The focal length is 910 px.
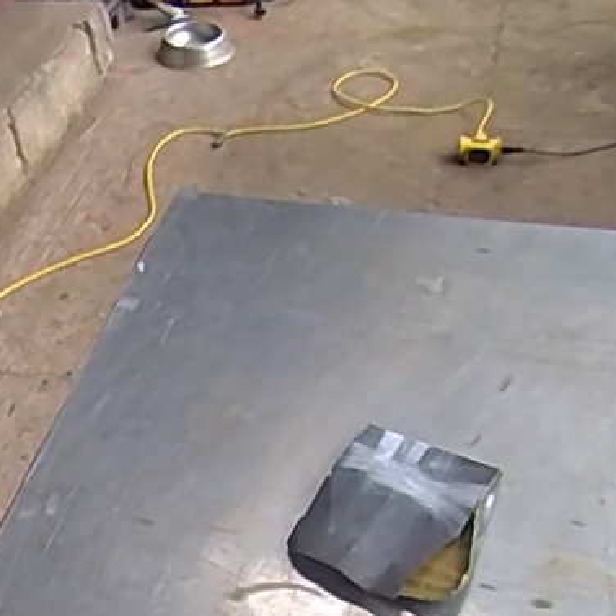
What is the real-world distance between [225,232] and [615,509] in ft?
0.760

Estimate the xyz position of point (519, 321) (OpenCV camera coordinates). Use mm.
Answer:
(95, 6, 418)

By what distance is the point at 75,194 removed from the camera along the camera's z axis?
1.856 metres

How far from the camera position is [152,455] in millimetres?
371

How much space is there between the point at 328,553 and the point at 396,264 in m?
0.171

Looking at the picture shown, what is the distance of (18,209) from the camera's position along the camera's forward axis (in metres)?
1.820

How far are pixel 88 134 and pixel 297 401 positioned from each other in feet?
6.053

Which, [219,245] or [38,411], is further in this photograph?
[38,411]

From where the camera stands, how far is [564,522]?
341 mm

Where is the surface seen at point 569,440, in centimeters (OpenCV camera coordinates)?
(10.2, 5.2, 36.6)

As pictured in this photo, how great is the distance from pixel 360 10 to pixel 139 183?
0.942 metres

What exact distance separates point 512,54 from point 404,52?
0.878ft

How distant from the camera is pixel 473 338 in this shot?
414mm

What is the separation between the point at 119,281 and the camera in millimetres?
1647

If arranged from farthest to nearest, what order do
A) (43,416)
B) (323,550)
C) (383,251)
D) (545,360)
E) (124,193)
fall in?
1. (124,193)
2. (43,416)
3. (383,251)
4. (545,360)
5. (323,550)

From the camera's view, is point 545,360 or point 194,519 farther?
point 545,360

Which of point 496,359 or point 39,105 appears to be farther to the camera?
point 39,105

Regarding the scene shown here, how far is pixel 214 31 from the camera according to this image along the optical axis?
7.916ft

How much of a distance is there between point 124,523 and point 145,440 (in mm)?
41

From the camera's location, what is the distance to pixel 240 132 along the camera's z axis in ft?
6.665

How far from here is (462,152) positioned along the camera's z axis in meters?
1.892

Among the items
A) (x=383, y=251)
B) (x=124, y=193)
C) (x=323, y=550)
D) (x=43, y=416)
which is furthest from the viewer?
(x=124, y=193)

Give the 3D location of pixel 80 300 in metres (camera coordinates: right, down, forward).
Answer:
(-0.413, -0.013, 1.633)
